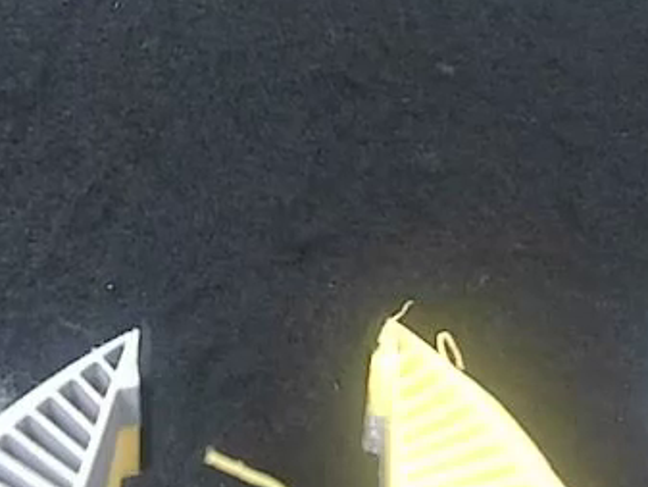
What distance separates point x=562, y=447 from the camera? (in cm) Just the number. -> 19.8
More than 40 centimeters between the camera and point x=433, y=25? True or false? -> False
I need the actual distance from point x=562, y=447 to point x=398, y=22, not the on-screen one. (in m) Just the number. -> 0.124
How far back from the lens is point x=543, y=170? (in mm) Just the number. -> 236
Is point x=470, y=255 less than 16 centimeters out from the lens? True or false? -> False
